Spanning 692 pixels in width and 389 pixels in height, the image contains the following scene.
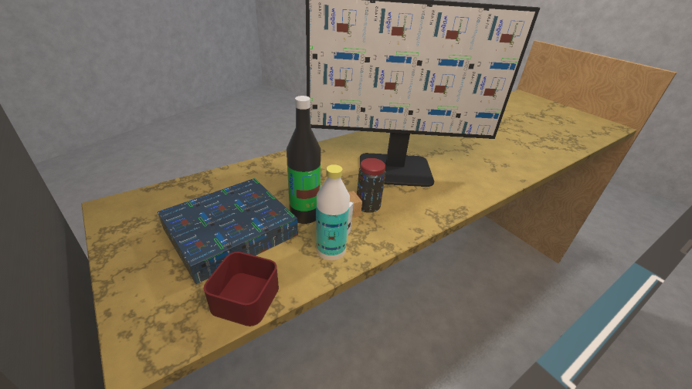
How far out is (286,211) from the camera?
2.545 ft

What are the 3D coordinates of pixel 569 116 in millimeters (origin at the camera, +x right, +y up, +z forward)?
(999, 347, 1508)

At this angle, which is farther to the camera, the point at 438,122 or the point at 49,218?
the point at 438,122

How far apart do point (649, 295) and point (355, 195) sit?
2.124 ft

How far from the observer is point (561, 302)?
168.5 centimetres

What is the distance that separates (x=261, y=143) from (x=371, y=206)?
7.167 ft

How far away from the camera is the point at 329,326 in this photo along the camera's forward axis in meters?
1.507

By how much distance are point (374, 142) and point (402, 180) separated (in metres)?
0.261

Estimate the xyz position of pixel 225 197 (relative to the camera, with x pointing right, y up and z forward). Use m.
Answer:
(-0.289, -0.006, 0.807)

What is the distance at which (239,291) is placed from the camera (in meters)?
0.652

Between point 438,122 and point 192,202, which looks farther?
point 438,122

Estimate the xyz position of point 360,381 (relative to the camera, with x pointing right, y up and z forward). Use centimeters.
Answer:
(5.6, -73.3, 132.0)

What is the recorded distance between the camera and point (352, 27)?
81.4 centimetres

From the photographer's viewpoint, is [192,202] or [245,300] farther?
[192,202]

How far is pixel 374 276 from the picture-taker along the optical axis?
1751 millimetres

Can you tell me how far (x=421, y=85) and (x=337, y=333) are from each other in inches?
43.30

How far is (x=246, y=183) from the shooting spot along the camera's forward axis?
859 millimetres

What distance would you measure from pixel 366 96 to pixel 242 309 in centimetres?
61.9

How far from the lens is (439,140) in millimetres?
1244

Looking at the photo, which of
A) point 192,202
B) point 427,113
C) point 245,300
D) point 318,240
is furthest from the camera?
point 427,113

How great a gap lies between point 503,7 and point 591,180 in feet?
4.058

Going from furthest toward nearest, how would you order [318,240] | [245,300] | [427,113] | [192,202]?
1. [427,113]
2. [192,202]
3. [318,240]
4. [245,300]

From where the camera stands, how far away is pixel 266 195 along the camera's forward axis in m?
0.821
